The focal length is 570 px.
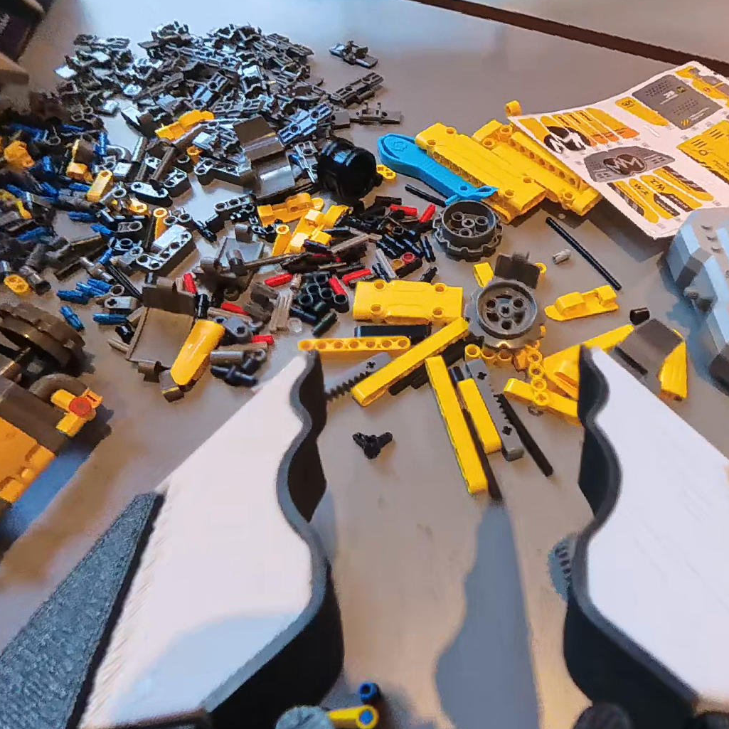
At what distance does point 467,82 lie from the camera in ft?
1.397

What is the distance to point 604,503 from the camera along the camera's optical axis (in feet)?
0.307

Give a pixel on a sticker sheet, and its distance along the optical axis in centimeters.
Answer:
(672, 146), 36.7 centimeters

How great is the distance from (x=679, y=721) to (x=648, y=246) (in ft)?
1.037

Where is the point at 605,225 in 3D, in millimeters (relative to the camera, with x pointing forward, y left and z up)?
(333, -148, 83)

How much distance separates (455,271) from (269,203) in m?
0.119

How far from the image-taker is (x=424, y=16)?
482 millimetres

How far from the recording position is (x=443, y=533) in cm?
23.9

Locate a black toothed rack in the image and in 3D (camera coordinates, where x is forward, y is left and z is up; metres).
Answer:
(510, 418), at (0.262, -0.071, -0.026)

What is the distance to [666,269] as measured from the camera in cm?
31.0

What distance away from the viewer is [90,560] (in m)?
0.083

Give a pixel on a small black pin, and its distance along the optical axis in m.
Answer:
(370, 443), 0.262 m

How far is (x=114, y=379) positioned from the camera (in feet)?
1.004

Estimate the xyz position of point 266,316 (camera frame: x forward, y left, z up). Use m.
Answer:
(0.312, 0.047, 0.023)

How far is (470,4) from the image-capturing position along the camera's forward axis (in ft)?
1.600

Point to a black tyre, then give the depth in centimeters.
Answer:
(346,168), 34.1 centimeters
